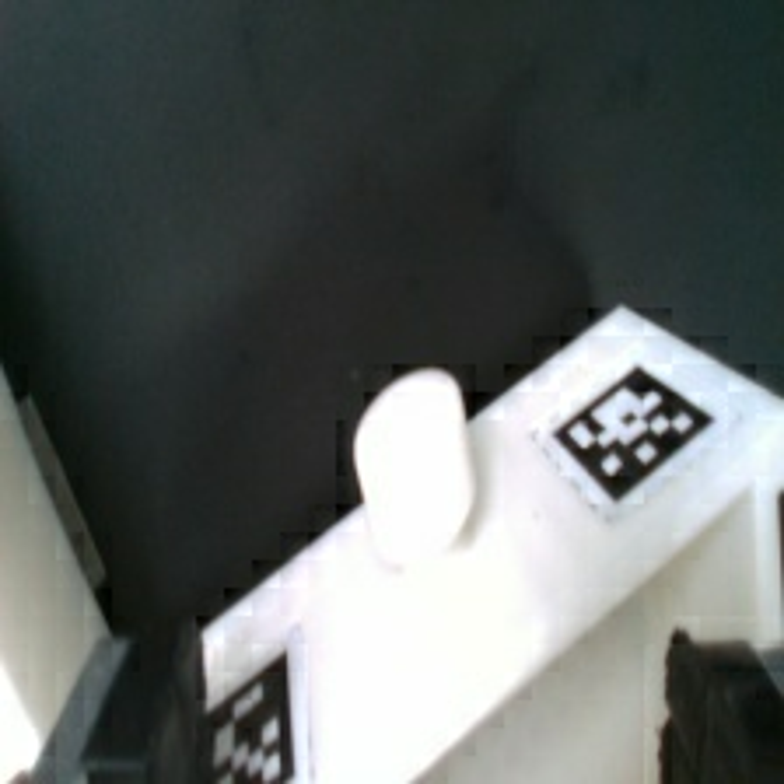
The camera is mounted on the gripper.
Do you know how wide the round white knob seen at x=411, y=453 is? My estimate is 2.1 centimetres.
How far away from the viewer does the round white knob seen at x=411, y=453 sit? 9.5 centimetres or so.
